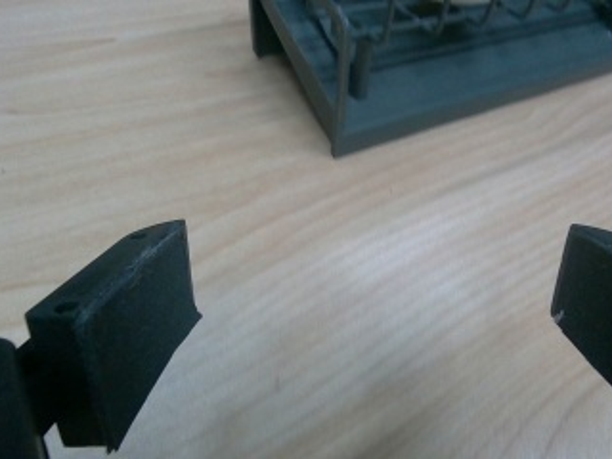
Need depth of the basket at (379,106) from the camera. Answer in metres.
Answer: roughly 0.186 m
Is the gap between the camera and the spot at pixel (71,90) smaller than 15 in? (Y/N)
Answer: Y
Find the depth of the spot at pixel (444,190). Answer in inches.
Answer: roughly 7.0 in
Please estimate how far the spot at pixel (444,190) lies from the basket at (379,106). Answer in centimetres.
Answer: roughly 4.8 cm
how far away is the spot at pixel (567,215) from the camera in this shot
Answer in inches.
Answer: roughly 6.7 in
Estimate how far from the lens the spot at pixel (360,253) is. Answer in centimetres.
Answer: roughly 15.5 cm
